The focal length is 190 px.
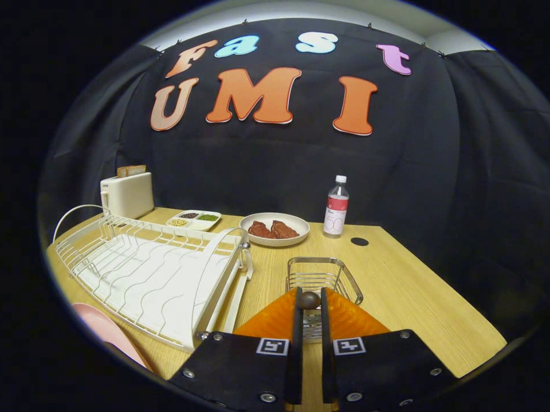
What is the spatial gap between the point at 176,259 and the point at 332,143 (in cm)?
58.7

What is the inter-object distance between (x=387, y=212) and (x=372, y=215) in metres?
0.062

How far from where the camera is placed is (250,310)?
0.725 ft

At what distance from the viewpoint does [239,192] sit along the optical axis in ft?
2.214

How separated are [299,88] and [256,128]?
0.755ft

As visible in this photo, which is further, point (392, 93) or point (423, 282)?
point (392, 93)

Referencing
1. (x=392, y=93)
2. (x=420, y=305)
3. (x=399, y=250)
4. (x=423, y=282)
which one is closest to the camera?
(x=420, y=305)

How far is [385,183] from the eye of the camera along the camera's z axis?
23.37 inches

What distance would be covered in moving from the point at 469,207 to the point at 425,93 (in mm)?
578

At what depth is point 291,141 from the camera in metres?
0.602

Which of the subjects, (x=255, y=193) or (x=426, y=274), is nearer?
(x=426, y=274)

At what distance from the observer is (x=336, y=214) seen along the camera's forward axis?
1.515ft

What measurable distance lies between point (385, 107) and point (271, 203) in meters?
0.599

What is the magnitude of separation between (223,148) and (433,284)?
76.5 centimetres

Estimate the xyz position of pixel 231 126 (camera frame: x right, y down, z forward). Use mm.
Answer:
(-168, -326, 615)

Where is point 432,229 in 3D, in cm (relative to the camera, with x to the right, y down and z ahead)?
(58.9, 9.7, 52.1)

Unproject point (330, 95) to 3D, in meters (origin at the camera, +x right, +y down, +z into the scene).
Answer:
(0.173, -0.455, 0.533)

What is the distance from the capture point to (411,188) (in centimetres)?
58.2

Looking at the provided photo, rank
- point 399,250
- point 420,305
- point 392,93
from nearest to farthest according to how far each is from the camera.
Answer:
point 420,305, point 399,250, point 392,93

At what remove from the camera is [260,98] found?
0.571 meters

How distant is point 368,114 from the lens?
53.4cm

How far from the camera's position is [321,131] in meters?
0.578

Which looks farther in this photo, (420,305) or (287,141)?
(287,141)
